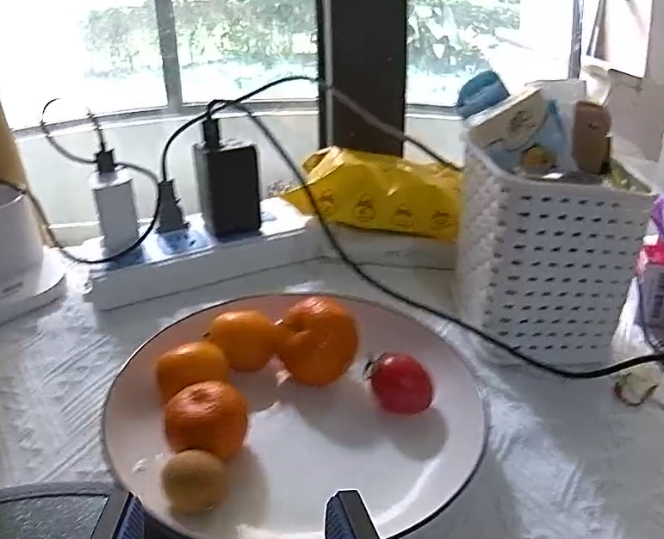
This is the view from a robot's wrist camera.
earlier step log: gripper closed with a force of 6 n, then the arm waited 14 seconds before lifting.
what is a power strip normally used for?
it lets you plug several devices into one wall outlet.
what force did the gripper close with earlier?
6 n
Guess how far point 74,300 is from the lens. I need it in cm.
Around 35.4 centimetres
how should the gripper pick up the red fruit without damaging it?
close on it slowly with a light grip so it doesn't get squashed or bruised.
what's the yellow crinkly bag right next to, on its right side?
the white woven basket
